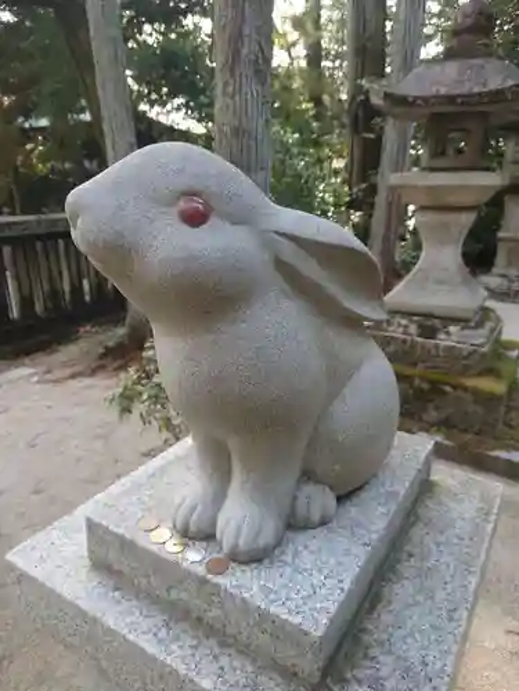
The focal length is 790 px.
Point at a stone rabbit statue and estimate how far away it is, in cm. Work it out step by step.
Position in the image: (245, 337)
Endpoints: (158, 147), (328, 520)
Size in pixels = √((328 - 158)² + (520 - 147)²) = 410 px
Physical size ≈ 39.0 cm
Depth = focal length × physical size / size in pixels = 790 × 39.0 / 410 = 75.1 cm
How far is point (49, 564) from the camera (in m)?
0.876
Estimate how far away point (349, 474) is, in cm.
84.1
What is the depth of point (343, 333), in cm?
82.7
